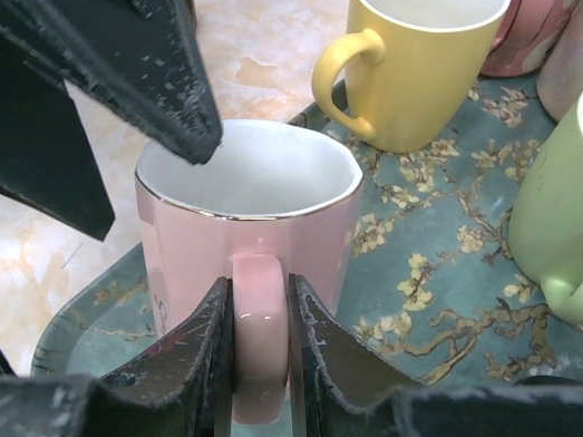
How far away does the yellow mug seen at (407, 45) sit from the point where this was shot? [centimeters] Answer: 23.8
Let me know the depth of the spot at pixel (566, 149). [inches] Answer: 8.2
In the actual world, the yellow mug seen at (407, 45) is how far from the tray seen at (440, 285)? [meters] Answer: 0.130
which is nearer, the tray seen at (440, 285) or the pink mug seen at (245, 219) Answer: pink mug
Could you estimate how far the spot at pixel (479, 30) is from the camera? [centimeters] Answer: 23.4
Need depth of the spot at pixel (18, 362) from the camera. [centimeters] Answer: 24.9
